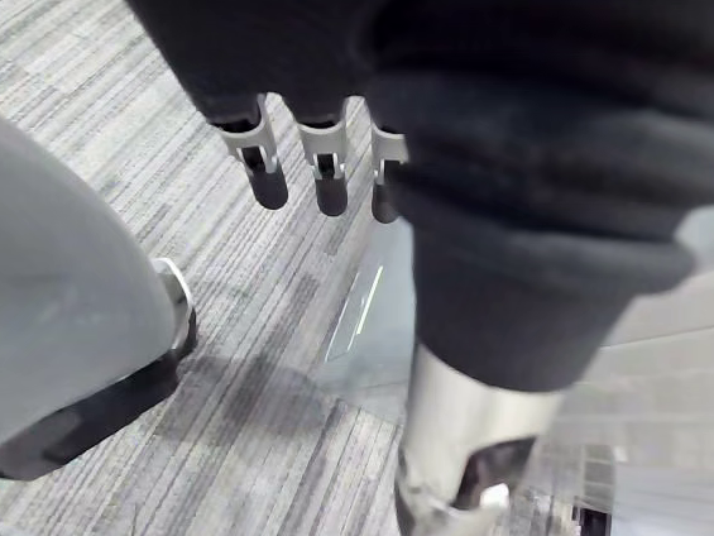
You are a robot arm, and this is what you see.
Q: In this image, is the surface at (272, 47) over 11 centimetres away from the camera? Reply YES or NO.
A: NO
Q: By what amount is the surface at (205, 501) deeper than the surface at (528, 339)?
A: 40 centimetres
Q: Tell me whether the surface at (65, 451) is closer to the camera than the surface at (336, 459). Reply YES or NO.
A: YES
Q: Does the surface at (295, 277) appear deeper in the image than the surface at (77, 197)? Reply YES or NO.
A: YES
